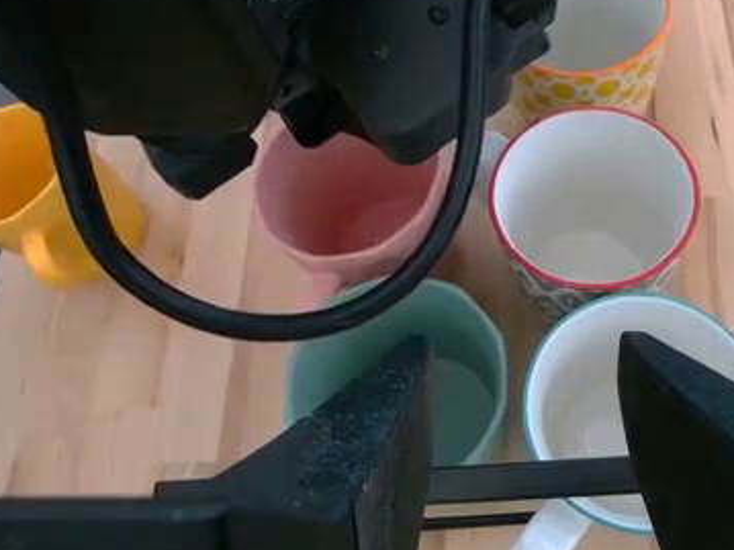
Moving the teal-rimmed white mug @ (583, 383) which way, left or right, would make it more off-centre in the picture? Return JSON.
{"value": "right"}

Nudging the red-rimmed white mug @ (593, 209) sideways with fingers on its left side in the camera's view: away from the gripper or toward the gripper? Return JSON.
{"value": "away from the gripper"}

